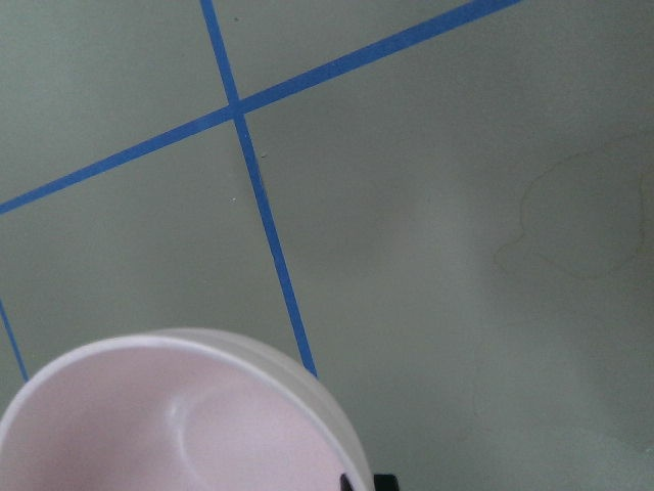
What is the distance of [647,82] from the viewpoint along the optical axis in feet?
0.791

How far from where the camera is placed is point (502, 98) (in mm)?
272

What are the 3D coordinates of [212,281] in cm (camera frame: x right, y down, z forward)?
(-9.7, 3.2, 39.6)

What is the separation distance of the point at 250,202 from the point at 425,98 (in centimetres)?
15.1

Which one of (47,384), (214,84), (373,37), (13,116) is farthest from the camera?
(13,116)

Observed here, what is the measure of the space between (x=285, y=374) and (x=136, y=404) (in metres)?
0.064

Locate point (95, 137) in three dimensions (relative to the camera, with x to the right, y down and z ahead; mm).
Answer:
(-206, -95, 420)

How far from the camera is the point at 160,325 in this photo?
1.423ft

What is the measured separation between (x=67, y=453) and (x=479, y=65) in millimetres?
279

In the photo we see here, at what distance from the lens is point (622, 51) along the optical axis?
24.3 cm

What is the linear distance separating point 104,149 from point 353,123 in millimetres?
238

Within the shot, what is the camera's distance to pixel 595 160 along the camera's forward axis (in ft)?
0.848

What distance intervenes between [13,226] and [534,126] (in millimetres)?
510

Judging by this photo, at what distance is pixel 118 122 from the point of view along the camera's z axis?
40.4 cm

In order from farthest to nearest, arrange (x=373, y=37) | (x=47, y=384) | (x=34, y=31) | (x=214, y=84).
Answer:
(x=34, y=31), (x=214, y=84), (x=373, y=37), (x=47, y=384)

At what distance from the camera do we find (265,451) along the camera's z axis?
0.192 meters

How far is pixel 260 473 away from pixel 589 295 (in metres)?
0.208

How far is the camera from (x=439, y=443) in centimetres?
33.5

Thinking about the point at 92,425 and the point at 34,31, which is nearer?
the point at 92,425

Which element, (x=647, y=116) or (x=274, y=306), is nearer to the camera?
(x=647, y=116)

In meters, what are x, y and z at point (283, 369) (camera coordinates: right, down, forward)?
(-0.017, 0.048, 0.178)

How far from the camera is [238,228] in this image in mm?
373

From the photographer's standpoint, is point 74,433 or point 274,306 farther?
point 274,306
